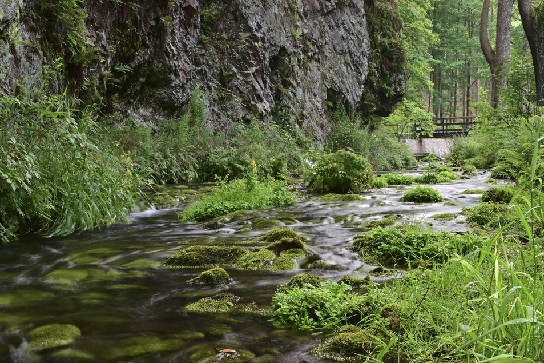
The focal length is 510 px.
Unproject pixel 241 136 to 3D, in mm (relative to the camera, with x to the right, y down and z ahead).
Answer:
(-987, -1389, 15942)

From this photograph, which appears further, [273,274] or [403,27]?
[403,27]

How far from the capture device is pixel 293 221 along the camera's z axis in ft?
25.5

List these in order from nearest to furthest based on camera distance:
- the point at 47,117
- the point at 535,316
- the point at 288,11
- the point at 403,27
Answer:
1. the point at 535,316
2. the point at 47,117
3. the point at 288,11
4. the point at 403,27

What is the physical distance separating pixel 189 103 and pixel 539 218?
13.3m

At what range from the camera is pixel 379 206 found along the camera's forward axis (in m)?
9.04

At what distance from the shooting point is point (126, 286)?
15.0ft

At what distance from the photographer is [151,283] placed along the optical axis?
4.68 meters

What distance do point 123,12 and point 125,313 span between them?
10.6 m

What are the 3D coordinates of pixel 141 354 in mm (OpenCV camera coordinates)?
(-836, 1101, 3138)

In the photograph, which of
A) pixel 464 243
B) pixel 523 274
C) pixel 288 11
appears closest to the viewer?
pixel 523 274

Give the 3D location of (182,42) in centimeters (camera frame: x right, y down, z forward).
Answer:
(-266, -408, 1518)

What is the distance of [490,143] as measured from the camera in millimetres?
17445

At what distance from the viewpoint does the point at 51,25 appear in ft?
33.0

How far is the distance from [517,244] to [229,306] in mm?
2107

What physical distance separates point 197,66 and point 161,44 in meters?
2.29

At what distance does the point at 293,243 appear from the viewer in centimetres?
576

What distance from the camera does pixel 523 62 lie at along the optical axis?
56.5 ft

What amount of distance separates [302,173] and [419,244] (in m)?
10.3

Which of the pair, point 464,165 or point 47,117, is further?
point 464,165

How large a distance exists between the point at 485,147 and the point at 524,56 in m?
3.90

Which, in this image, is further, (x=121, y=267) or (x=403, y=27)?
(x=403, y=27)

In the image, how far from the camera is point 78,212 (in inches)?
275
